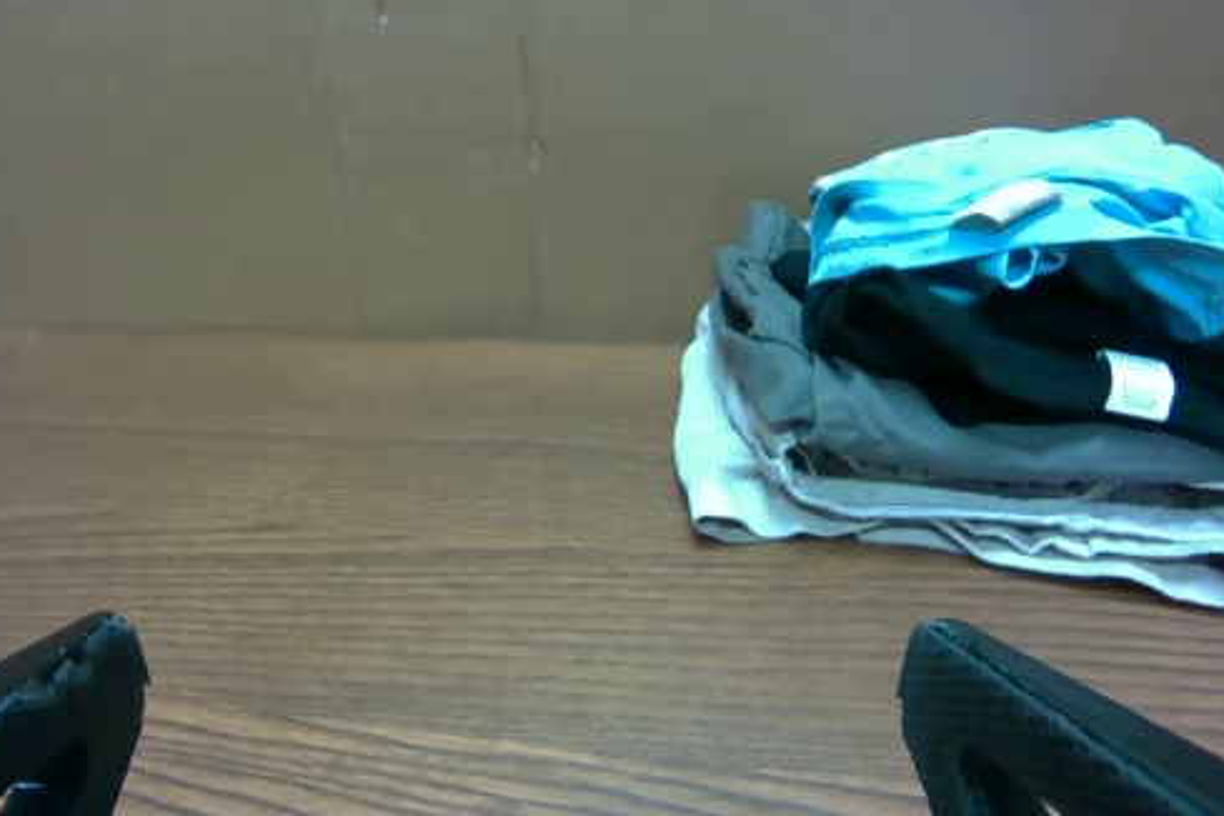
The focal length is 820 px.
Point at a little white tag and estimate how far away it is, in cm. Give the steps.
Position in the image: (1142, 376)
Edges: (1112, 381), (1175, 395)
Size in the image = √((1175 − 1112)² + (395 − 381)²) = 65 px
Actual size ≈ 2.8 cm
Depth = focal length × actual size ÷ size in the image = 820 × 2.8 ÷ 65 = 35.3 cm
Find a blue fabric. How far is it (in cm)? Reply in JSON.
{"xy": [1142, 229], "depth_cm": 35.3}
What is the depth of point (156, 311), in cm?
71.1
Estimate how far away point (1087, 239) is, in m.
0.351
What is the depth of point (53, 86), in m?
0.637
